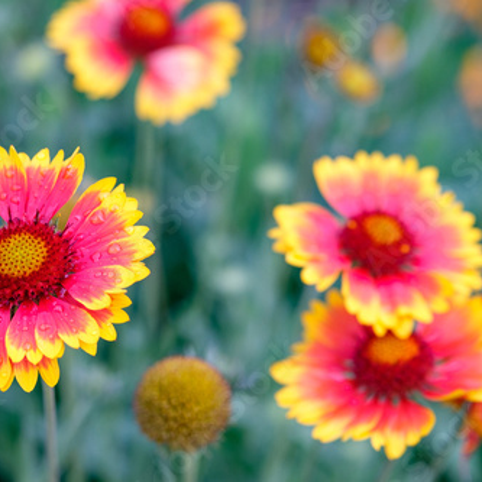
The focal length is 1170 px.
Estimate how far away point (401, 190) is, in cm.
36.1
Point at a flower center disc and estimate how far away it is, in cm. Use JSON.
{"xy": [23, 262], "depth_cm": 30.1}
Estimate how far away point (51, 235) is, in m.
0.308
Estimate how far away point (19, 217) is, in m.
0.315
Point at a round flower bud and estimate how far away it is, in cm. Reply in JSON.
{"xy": [183, 403], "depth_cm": 31.8}
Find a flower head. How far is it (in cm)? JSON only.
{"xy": [16, 269], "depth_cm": 30.0}
